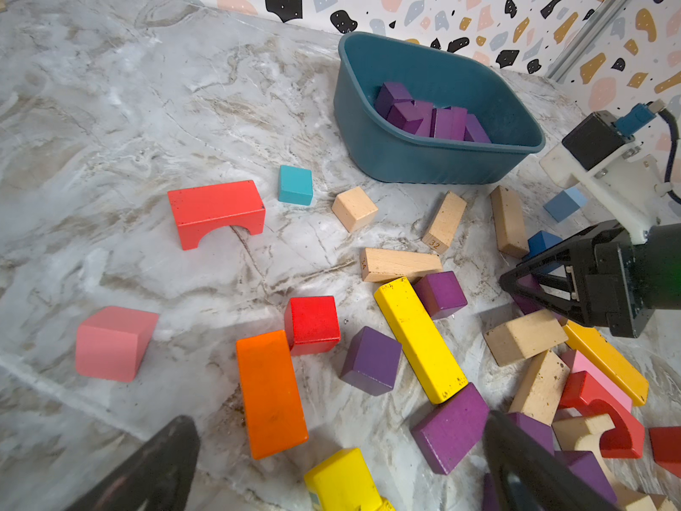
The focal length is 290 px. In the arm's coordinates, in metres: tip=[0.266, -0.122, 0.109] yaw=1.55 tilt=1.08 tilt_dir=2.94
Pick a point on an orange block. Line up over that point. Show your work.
Orange block: pixel (273, 409)
Spot straight below the gripper: (302, 439)
Offset right in the picture ≈ -0.017 m
Offset up in the picture ≈ 0.013 m
Picture right, in the arm's axes = (cos(yaw), sin(yaw)) = (cos(1.55), sin(1.55)) = (0.021, 1.000)
Picture up, in the arm's axes = (-sin(yaw), cos(yaw)) = (-1.000, 0.021)
Move = offset right * picture right + offset up * picture up = -0.017 * (0.021, 1.000) + 0.013 * (-1.000, 0.021) = (-0.013, -0.017) m
New position = tip + move = (0.266, -0.122) + (-0.013, -0.017) = (0.253, -0.139) m
Distance to move = sqrt((-0.013)^2 + (-0.017)^2) = 0.021 m
Lined up already (within 0.02 m)? 0.021 >= 0.02, so no
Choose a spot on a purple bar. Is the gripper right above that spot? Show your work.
Purple bar: pixel (446, 435)
Spot straight below the gripper: (302, 439)
Offset right in the picture ≈ 0.098 m
Offset up in the picture ≈ 0.004 m
Picture right, in the arm's axes = (cos(yaw), sin(yaw)) = (cos(1.55), sin(1.55)) = (0.021, 1.000)
Picture up, in the arm's axes = (-sin(yaw), cos(yaw)) = (-1.000, 0.021)
Move = offset right * picture right + offset up * picture up = 0.098 * (0.021, 1.000) + 0.004 * (-1.000, 0.021) = (-0.002, 0.098) m
New position = tip + move = (0.266, -0.122) + (-0.002, 0.098) = (0.264, -0.024) m
Distance to move = sqrt((-0.002)^2 + 0.098^2) = 0.098 m
Lined up (within 0.02 m)? 0.098 >= 0.02, so no
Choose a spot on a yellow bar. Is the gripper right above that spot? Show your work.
Yellow bar: pixel (437, 371)
Spot straight below the gripper: (302, 439)
Offset right in the picture ≈ 0.098 m
Offset up in the picture ≈ 0.042 m
Picture right, in the arm's axes = (cos(yaw), sin(yaw)) = (cos(1.55), sin(1.55)) = (0.021, 1.000)
Picture up, in the arm's axes = (-sin(yaw), cos(yaw)) = (-1.000, 0.021)
Move = offset right * picture right + offset up * picture up = 0.098 * (0.021, 1.000) + 0.042 * (-1.000, 0.021) = (-0.040, 0.099) m
New position = tip + move = (0.266, -0.122) + (-0.040, 0.099) = (0.226, -0.023) m
Distance to move = sqrt((-0.040)^2 + 0.099^2) = 0.107 m
Lined up (within 0.02 m)? 0.107 >= 0.02, so no
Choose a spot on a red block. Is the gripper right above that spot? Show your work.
Red block: pixel (213, 206)
Spot straight below the gripper: (302, 439)
Offset right in the picture ≈ -0.072 m
Offset up in the picture ≈ 0.126 m
Picture right, in the arm's axes = (cos(yaw), sin(yaw)) = (cos(1.55), sin(1.55)) = (0.021, 1.000)
Picture up, in the arm's axes = (-sin(yaw), cos(yaw)) = (-1.000, 0.021)
Move = offset right * picture right + offset up * picture up = -0.072 * (0.021, 1.000) + 0.126 * (-1.000, 0.021) = (-0.128, -0.069) m
New position = tip + move = (0.266, -0.122) + (-0.128, -0.069) = (0.138, -0.191) m
Distance to move = sqrt((-0.128)^2 + (-0.069)^2) = 0.145 m
Lined up (within 0.02 m)? 0.145 >= 0.02, so no
